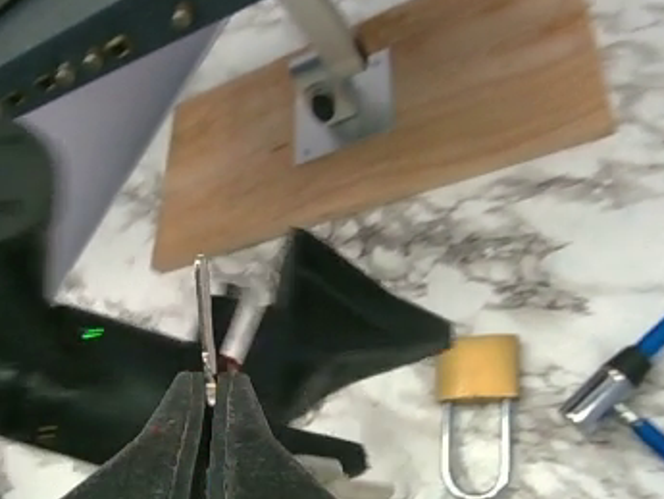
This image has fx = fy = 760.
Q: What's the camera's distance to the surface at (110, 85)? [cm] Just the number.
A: 88.6
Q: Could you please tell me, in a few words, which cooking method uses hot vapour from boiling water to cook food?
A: Steaming
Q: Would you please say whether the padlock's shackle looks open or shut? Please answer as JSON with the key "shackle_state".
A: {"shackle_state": "shut"}
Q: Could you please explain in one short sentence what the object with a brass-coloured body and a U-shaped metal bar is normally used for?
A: It is normally used to secure things such as gates, lockers or boxes.
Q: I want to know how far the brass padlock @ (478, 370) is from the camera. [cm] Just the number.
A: 52.8
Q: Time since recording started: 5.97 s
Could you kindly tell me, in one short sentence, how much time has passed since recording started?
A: 5.97 seconds have passed since recording started.
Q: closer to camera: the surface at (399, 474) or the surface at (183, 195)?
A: surface at (399, 474)
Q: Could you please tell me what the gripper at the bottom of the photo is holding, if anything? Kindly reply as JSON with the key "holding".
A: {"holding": "a thin, silvery metal piece"}
